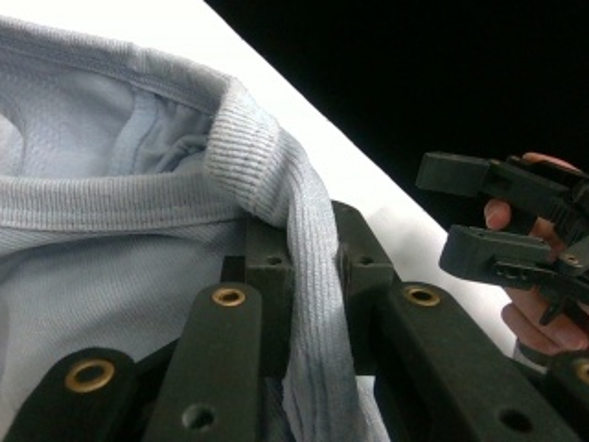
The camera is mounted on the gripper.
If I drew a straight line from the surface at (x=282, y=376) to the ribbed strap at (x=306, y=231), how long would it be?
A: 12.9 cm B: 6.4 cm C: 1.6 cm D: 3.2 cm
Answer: D
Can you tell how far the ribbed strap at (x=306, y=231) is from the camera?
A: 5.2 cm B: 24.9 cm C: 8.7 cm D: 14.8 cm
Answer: C
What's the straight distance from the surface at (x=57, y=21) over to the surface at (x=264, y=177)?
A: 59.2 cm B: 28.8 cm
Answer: B
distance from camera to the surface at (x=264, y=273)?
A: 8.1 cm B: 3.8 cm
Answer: A
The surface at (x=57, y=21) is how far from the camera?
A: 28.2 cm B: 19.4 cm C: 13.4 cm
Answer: A
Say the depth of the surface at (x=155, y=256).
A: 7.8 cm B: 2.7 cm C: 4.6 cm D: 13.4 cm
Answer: D
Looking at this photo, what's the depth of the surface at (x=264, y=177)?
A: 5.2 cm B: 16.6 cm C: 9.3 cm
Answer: C
